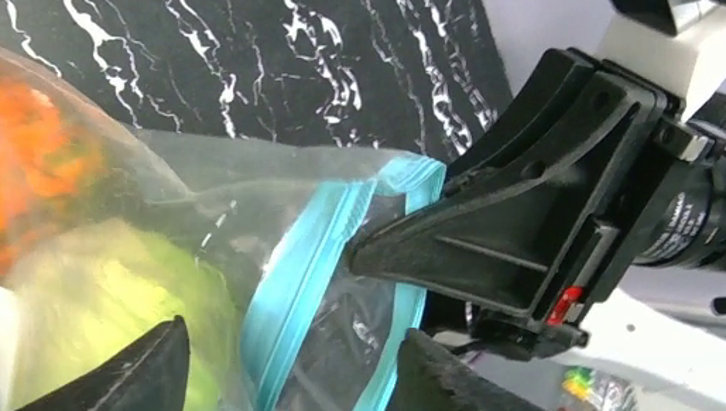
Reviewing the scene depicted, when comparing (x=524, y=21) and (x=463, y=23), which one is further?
(x=524, y=21)

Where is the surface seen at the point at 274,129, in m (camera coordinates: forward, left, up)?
(0.454, 0.066, 0.056)

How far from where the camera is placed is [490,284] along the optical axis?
10.47 inches

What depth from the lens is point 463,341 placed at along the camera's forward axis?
0.533 m

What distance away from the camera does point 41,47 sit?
0.330 meters

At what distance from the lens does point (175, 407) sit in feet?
0.425

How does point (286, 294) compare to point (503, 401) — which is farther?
point (286, 294)

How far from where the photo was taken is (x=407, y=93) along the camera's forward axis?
0.568 metres

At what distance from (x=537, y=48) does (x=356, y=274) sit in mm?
519

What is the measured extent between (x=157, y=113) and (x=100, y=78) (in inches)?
1.62

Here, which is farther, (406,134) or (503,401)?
(406,134)

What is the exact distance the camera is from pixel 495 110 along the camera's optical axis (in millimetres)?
677

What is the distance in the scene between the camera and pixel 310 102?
0.479m

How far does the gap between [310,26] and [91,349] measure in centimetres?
34.9

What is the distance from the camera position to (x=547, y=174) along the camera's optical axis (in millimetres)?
237

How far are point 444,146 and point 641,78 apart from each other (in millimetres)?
362

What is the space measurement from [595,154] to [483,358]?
1.524ft

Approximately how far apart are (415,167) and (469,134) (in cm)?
40.4

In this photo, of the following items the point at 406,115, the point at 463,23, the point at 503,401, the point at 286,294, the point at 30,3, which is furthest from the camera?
the point at 463,23

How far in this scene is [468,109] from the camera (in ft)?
2.092

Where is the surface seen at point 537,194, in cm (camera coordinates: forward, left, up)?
(25.0, -6.8, 0.4)

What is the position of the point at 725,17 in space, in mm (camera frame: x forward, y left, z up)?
(235, -127, 66)

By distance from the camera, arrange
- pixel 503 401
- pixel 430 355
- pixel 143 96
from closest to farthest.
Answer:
pixel 503 401, pixel 430 355, pixel 143 96
